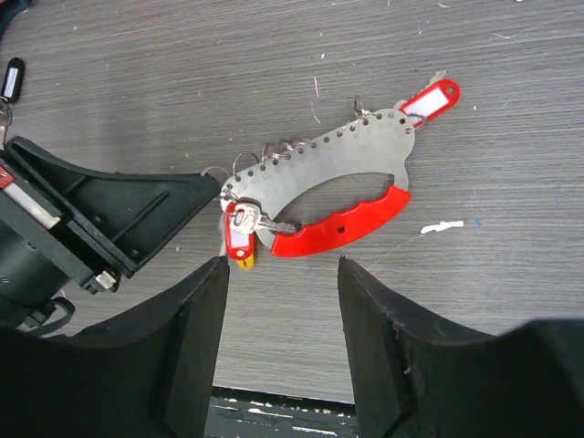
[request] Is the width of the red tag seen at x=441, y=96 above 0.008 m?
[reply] yep
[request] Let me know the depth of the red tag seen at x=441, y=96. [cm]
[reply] Roughly 26.2 cm from the viewpoint.
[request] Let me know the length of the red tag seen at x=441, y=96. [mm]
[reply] Roughly 41 mm.
